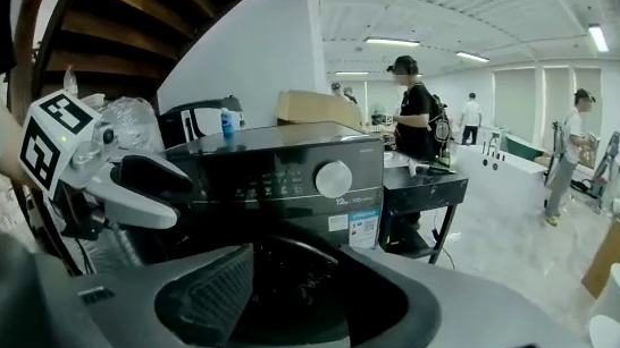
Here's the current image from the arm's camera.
To pick up the control knob, how wide is it across?
[1] 6.4 centimetres
[2] 11.6 centimetres
=> 1
The control knob is how far from the camera?
[1] 2.9 centimetres
[2] 28.7 centimetres
[3] 6.2 centimetres
[4] 13.4 centimetres
=> 2
